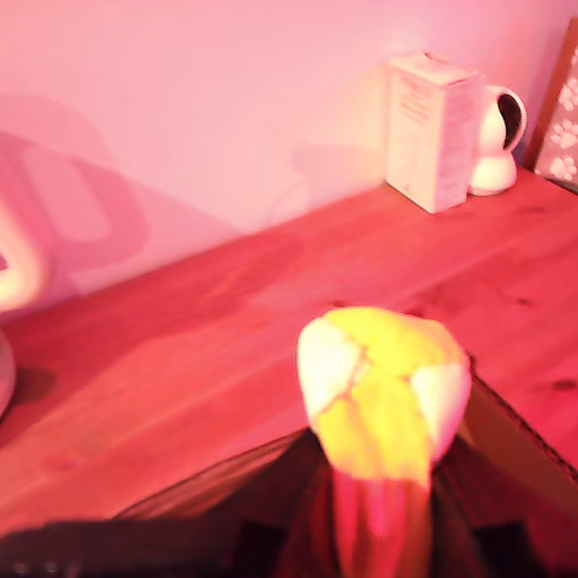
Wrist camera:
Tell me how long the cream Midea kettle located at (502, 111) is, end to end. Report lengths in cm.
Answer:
roughly 11.4 cm
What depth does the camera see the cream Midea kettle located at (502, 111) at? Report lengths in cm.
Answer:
roughly 60.7 cm
